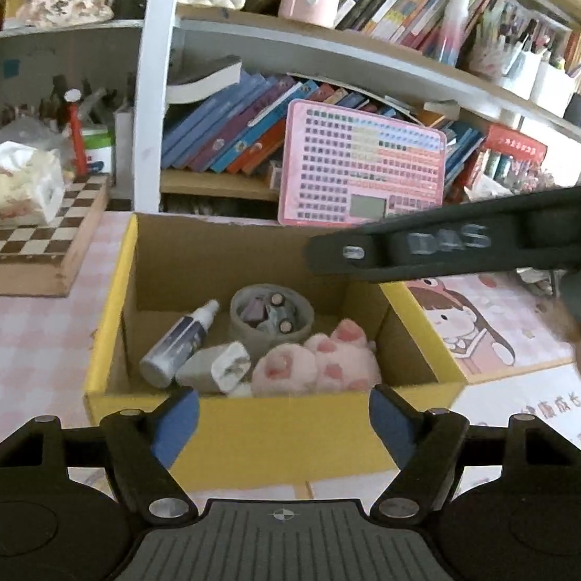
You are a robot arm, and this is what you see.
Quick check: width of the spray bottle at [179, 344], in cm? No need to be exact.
Looks like 3 centimetres.
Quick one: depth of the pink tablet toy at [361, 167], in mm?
It's about 642 millimetres away.
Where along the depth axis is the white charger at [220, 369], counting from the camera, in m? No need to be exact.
Depth: 0.31 metres.
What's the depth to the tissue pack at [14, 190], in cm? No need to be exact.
The depth is 38 centimetres.
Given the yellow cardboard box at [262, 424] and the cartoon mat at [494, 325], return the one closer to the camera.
The yellow cardboard box is closer to the camera.
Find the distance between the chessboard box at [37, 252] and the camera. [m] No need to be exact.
Around 0.38 metres.
